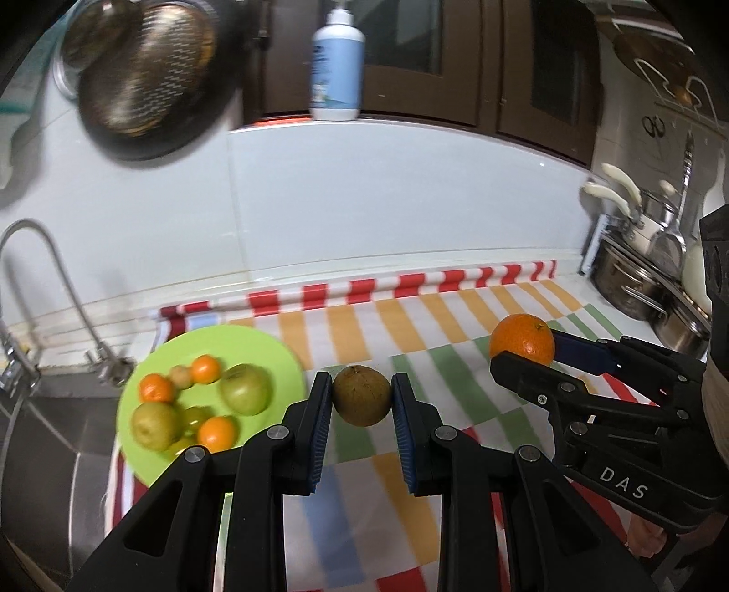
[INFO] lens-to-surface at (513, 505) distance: 5.5 cm
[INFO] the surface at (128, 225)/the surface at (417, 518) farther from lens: the surface at (128, 225)
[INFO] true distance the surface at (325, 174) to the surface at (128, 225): 27.3 cm
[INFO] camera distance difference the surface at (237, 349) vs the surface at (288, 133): 4.3 cm
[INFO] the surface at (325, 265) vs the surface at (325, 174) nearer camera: the surface at (325, 174)
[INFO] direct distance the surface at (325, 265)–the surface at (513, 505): 36.5 cm
